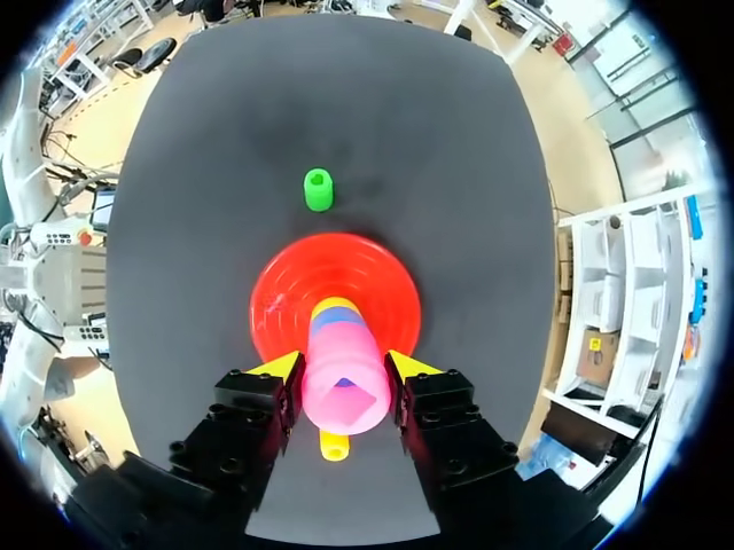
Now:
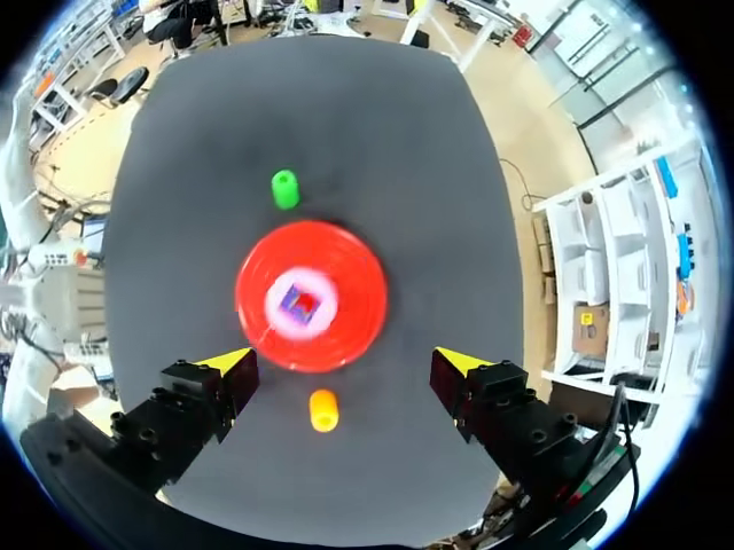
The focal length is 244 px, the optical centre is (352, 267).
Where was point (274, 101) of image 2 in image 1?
[310, 86]
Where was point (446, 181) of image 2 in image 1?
[492, 198]
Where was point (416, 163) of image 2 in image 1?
[463, 174]
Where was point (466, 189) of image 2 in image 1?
[510, 209]
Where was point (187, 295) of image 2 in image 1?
[199, 295]
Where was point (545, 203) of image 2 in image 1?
[572, 219]
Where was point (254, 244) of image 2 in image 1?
[277, 248]
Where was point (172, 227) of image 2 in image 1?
[186, 219]
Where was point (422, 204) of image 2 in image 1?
[465, 222]
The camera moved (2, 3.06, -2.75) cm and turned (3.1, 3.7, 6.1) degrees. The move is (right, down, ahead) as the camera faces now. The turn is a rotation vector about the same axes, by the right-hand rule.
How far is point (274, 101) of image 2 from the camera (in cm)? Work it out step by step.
Match in image 1: (310, 86)
Lens distortion: too large to triangulate
Depth ≈ 29.8 cm
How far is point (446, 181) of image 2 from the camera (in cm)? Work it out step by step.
Match in image 1: (492, 198)
Lens distortion: too large to triangulate
Depth ≈ 31.9 cm
